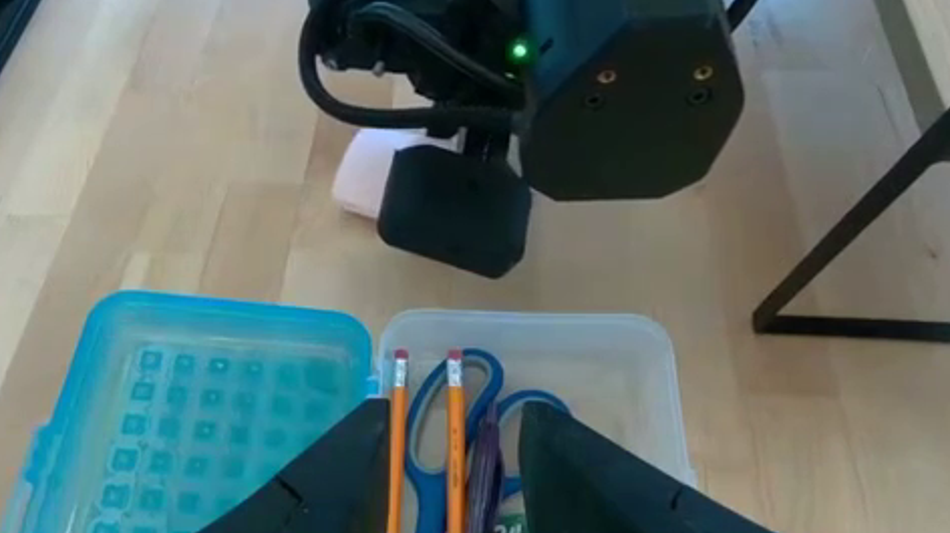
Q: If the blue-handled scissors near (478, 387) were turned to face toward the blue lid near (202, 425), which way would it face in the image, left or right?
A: left
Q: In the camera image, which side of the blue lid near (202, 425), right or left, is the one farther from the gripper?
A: left
